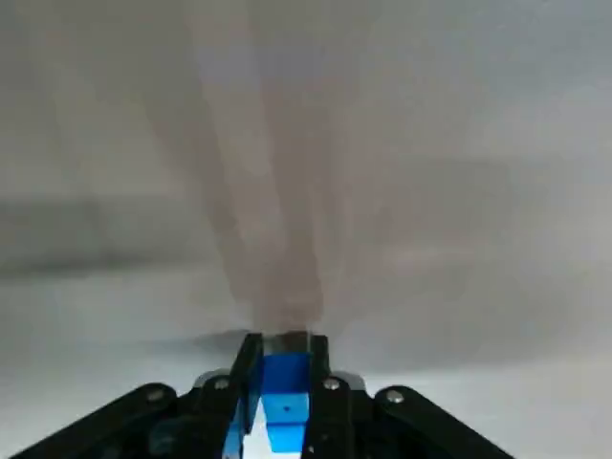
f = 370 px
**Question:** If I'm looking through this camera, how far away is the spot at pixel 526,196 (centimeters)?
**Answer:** Around 13.0 cm

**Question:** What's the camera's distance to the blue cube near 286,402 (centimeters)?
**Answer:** Around 13.9 cm

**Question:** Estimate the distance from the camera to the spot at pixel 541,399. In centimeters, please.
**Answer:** Around 17.4 cm

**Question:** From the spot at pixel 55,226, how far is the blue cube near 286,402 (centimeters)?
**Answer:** Around 10.9 cm

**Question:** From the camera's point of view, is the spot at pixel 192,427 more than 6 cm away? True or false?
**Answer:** True

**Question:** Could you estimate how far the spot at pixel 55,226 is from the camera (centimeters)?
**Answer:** Around 13.7 cm

